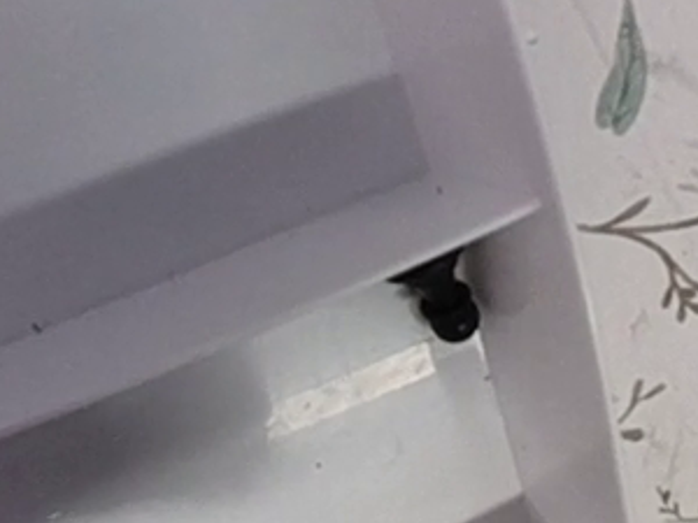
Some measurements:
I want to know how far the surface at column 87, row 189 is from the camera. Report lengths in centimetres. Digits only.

11.0

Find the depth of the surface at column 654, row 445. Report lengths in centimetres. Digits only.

15.9

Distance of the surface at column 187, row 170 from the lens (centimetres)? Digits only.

11.5

